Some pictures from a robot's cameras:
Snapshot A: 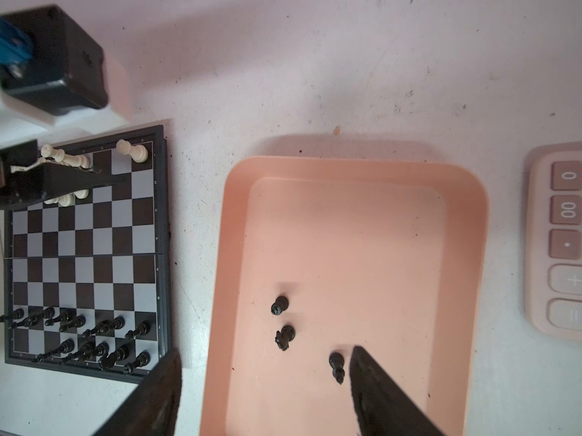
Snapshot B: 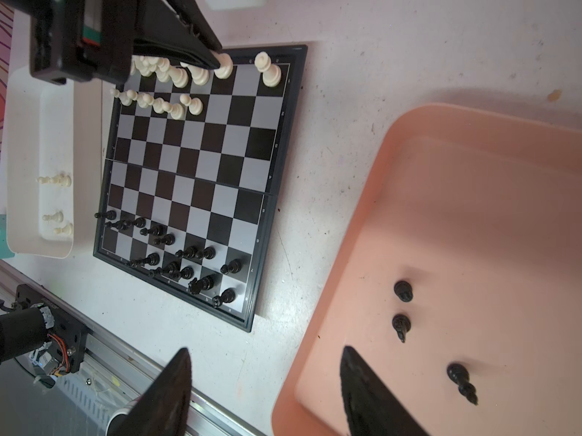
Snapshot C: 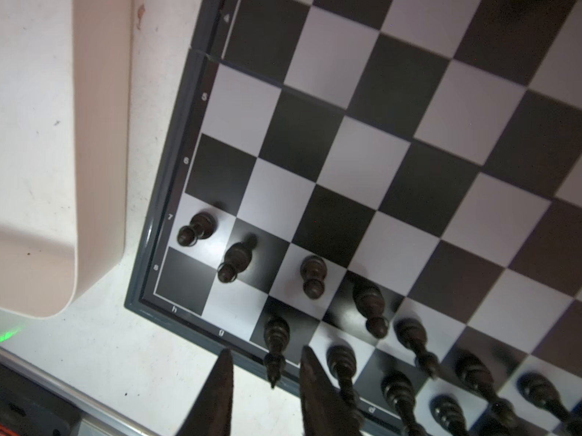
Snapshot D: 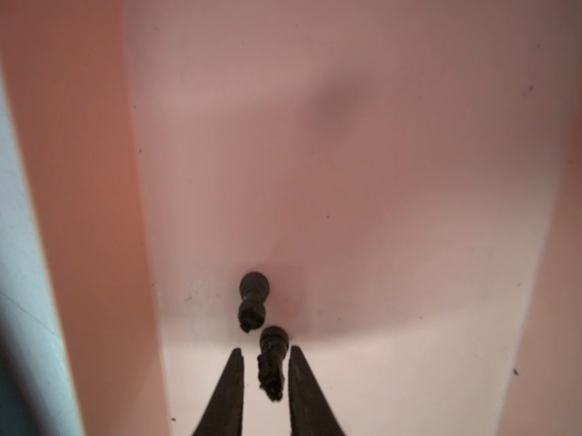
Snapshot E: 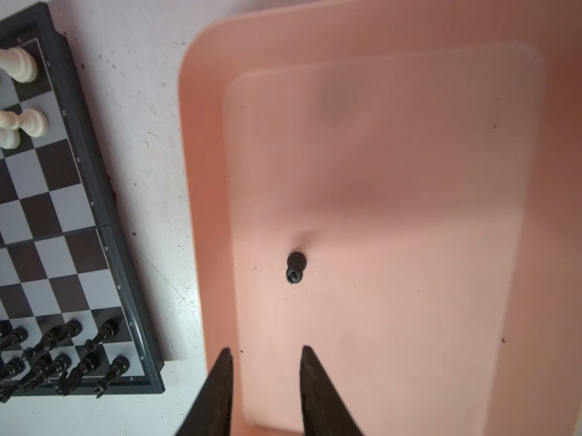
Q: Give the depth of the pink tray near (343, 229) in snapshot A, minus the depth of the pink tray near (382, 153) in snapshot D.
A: 12.2 cm
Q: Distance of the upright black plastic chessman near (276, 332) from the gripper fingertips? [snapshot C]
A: about 2.4 cm
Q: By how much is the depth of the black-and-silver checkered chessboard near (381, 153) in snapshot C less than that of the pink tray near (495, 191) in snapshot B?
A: 7.5 cm
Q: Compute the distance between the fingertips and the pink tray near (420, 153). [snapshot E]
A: about 13.1 cm
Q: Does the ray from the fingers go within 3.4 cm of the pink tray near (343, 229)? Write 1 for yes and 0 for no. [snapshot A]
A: 0
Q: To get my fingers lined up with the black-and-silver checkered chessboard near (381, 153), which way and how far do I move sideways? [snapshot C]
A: right by 4.9 cm
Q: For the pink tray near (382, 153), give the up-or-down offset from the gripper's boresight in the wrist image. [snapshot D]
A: up by 6.6 cm
